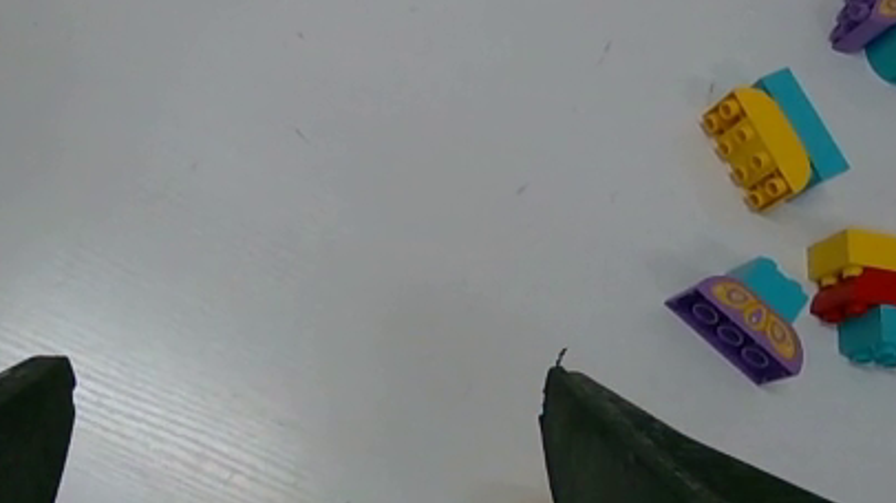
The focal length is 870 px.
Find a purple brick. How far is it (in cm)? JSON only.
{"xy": [731, 320], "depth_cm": 41.3}
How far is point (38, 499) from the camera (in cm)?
13.5
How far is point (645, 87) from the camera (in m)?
0.477
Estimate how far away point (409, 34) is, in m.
0.463
